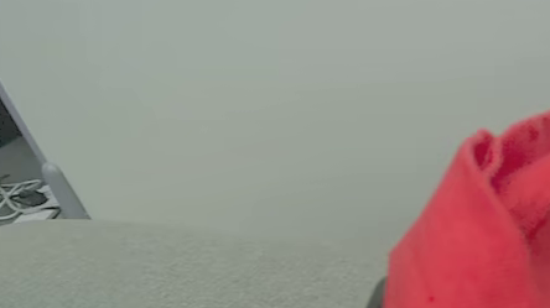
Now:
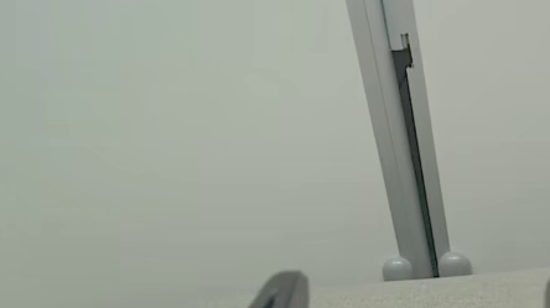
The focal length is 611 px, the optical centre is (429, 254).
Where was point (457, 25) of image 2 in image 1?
out of view
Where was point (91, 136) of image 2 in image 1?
out of view
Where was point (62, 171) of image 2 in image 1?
[283, 39]
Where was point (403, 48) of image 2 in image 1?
out of view
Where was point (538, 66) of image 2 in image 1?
out of view
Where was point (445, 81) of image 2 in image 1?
out of view
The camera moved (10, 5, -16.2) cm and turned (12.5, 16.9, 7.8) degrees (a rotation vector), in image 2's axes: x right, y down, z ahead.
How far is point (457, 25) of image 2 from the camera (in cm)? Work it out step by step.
In image 1: out of view, so can't triangulate
Depth by eye ≈ 62.3 cm
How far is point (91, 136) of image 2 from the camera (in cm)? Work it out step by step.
In image 1: out of view, so can't triangulate
Depth by eye ≈ 73.7 cm
